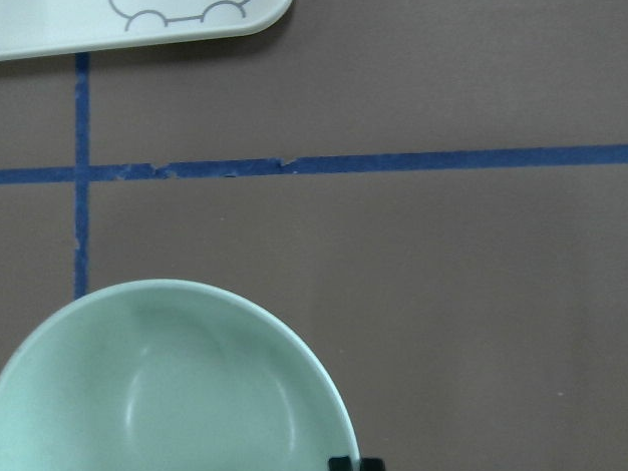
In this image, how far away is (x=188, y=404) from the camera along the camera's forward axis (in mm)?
202

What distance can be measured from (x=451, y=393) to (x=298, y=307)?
3.76 inches

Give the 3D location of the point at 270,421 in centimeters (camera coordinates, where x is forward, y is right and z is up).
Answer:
(19.8, -1.9, -7.9)

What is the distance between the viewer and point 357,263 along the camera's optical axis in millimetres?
261

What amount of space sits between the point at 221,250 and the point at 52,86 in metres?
0.16

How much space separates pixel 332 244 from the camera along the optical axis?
0.26 meters

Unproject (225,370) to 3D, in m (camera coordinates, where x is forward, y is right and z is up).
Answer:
(0.200, -0.038, -0.058)

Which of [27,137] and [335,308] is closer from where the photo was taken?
[335,308]

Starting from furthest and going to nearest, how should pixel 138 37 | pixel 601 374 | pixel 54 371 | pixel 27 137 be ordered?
1. pixel 27 137
2. pixel 138 37
3. pixel 601 374
4. pixel 54 371

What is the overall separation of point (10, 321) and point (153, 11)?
21.8 centimetres

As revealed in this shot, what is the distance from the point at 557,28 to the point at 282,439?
24.9 cm

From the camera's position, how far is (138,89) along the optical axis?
0.953 ft

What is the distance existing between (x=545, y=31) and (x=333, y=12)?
11.7 cm

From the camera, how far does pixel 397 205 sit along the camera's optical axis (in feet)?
0.85

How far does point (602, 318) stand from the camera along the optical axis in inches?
9.30

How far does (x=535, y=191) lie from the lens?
245mm

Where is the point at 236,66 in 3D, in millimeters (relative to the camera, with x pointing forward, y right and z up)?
(279, -47, 102)

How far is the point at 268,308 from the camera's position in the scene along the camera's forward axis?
270mm

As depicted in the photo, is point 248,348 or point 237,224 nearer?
point 248,348

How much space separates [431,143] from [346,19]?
0.09 m

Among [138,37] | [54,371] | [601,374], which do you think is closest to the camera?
[54,371]

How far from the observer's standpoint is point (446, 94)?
256mm

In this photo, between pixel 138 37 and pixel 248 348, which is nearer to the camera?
pixel 248 348
